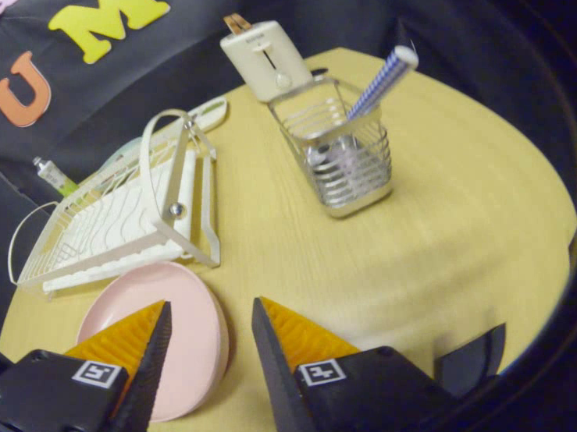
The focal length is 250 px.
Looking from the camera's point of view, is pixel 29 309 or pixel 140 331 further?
pixel 29 309

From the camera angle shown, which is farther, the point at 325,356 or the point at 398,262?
the point at 398,262

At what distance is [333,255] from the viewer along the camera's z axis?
0.205m

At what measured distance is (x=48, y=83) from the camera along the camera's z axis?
40.1 cm

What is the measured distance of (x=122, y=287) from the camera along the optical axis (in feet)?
0.770

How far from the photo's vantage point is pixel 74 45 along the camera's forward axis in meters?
0.354

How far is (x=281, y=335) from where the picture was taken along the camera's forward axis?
0.342 ft

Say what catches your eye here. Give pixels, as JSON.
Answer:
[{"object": "wire basket", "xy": [341, 152]}, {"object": "wooden table", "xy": [449, 230]}]

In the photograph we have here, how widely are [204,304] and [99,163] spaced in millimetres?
857

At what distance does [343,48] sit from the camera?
599 millimetres

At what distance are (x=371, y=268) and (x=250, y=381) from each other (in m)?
0.130

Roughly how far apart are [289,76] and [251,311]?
16.51 inches

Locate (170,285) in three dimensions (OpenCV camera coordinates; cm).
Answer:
(-11.5, 8.3, 22.6)

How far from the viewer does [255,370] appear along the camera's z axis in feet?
0.490

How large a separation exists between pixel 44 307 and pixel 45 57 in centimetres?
85.2

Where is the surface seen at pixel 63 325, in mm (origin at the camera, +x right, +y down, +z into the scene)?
(-328, 213, 236)

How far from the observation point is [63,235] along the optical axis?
1.356 feet

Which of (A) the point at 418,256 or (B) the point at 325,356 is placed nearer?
(B) the point at 325,356
